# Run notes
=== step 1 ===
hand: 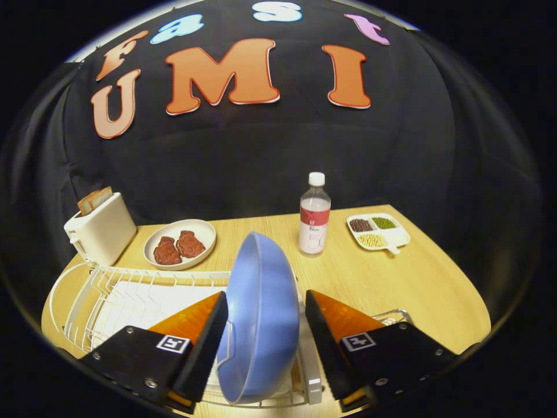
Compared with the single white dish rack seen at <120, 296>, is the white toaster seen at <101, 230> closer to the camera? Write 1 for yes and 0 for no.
0

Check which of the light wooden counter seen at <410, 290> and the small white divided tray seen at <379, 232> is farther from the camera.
the small white divided tray

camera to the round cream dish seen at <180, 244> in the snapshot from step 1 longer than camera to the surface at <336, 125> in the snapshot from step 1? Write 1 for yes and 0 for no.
0

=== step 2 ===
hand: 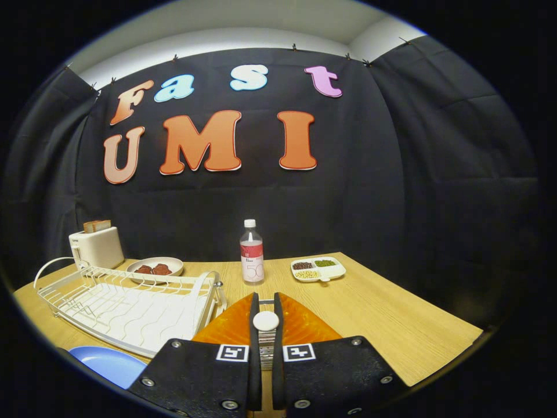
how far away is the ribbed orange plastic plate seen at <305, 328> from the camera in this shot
0.082m

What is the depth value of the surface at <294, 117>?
0.695m

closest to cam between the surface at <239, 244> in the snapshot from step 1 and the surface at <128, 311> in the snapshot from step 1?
the surface at <128, 311> in the snapshot from step 1

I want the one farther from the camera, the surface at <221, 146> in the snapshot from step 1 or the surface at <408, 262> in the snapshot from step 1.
the surface at <221, 146> in the snapshot from step 1

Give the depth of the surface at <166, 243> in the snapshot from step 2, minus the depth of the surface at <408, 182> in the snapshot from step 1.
0.098m

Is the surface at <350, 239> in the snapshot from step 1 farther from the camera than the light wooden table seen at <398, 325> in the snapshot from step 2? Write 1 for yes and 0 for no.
1

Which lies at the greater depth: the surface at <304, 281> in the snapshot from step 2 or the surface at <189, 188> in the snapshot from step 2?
the surface at <189, 188> in the snapshot from step 2

